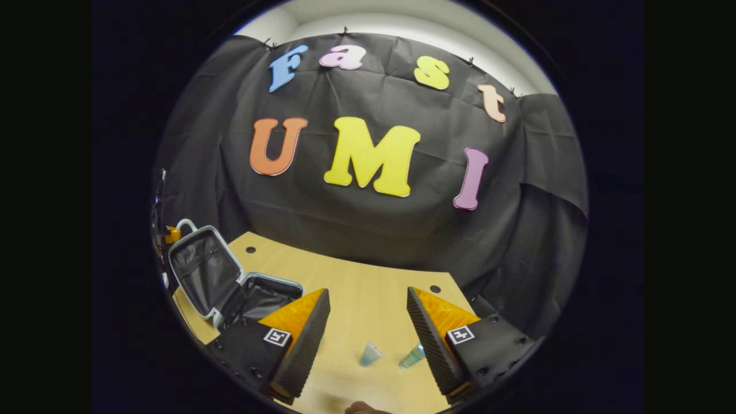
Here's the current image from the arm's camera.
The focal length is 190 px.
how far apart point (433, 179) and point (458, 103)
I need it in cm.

48.5

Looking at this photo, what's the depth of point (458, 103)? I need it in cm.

67.1

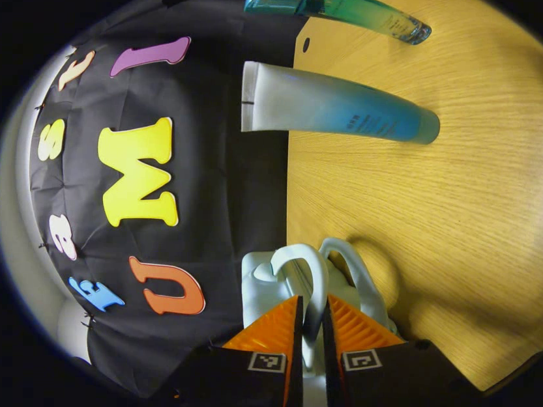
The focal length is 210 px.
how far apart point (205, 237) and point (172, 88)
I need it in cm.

53.1

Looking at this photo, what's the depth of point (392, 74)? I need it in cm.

15.2

